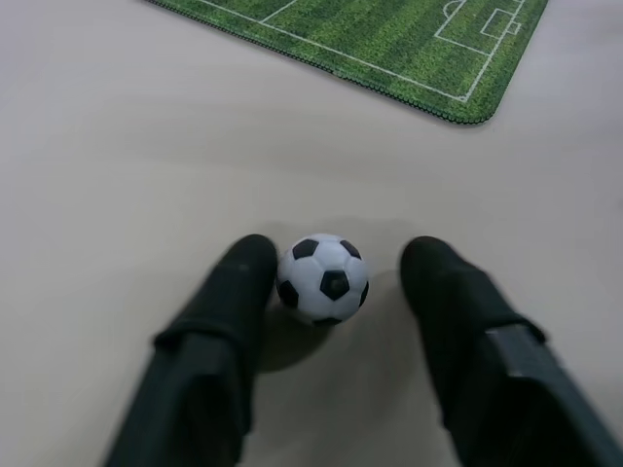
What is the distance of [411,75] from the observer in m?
0.17

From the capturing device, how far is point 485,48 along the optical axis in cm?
18.6

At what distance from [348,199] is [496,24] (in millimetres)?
156

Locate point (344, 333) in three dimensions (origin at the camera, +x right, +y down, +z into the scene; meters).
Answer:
(0.008, 0.024, 0.093)

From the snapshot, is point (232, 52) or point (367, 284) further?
point (232, 52)

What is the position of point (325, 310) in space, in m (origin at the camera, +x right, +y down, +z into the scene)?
(0.003, 0.018, 0.092)

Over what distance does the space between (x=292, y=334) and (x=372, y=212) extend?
4.5 cm

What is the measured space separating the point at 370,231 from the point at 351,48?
4.31 inches

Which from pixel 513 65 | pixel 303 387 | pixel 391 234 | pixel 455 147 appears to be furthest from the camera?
pixel 513 65

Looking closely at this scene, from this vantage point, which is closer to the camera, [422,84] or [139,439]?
[139,439]

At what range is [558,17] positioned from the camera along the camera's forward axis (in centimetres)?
21.0

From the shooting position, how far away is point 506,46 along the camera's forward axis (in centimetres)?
18.8

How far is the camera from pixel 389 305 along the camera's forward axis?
98 millimetres

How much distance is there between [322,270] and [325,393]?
0.089 ft

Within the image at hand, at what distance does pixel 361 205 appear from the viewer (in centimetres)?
11.9

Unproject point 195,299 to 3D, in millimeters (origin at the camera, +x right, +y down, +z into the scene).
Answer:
(-22, 12, 72)

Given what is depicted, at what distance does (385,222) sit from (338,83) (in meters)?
0.08

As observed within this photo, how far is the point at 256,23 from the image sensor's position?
18.8cm

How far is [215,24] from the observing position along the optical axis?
0.616 ft

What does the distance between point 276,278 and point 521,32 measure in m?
0.19

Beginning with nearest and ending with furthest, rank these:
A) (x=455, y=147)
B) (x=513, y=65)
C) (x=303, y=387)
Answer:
1. (x=303, y=387)
2. (x=455, y=147)
3. (x=513, y=65)

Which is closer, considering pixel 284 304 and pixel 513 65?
pixel 284 304

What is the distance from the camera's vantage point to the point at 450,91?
16.2cm
